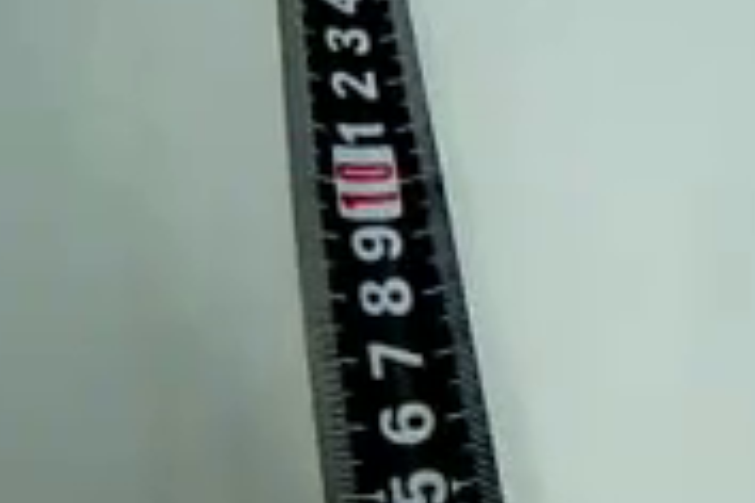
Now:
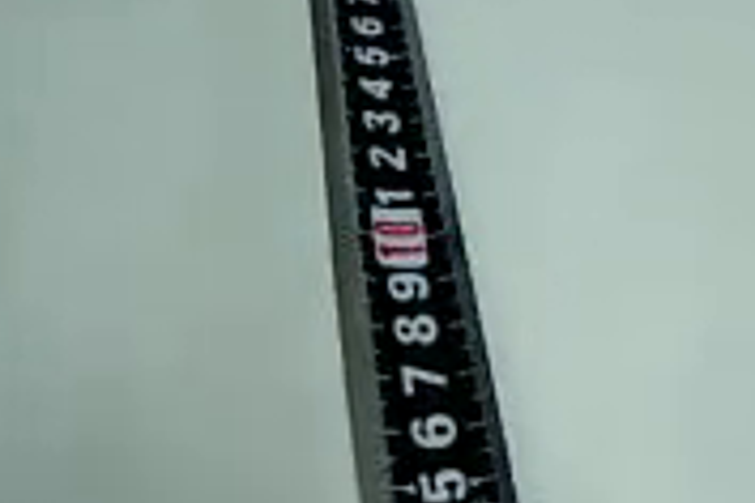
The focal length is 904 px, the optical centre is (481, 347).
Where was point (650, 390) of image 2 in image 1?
[662, 361]
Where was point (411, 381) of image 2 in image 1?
[380, 362]
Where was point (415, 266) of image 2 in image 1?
[386, 218]
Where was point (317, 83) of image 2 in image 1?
out of view
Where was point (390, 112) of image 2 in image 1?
[357, 30]
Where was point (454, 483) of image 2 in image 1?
[432, 487]
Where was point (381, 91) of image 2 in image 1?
[348, 4]
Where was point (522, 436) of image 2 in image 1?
[510, 424]
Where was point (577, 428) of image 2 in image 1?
[577, 407]
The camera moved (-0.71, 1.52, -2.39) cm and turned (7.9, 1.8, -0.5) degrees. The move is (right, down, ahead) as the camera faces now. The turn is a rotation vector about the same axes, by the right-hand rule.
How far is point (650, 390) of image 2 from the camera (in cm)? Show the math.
Same point in image 1: (662, 361)
Lens distortion: small
With the camera's turn undone = (662, 361) rotated by (-7.9, -1.8, 0.5) degrees = (634, 488)
Parallax in y = 488 - 390 = 98 px
Pixels from centre = 488 - 347 = 141 px
Depth = (focal length · move down - pixels from centre · move ahead) / parallax = (904 · 1.52 - 141 · (-2.39)) / 98 = (1374.08 - (-336.99)) / 98 = 1711.07 / 98 = 17.5 cm
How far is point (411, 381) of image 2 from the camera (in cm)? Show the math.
Same point in image 1: (380, 362)
Lens distortion: small
With the camera's turn undone = (380, 362) rotated by (-7.9, -1.8, 0.5) degrees = (349, 487)
Parallax in y = 487 - 381 = 106 px
Pixels from centre = 487 - 347 = 140 px
Depth = (focal length · move down - pixels from centre · move ahead) / parallax = (904 · 1.52 - 140 · (-2.39)) / 106 = (1374.08 - (-334.6)) / 106 = 1708.68 / 106 = 16.1 cm
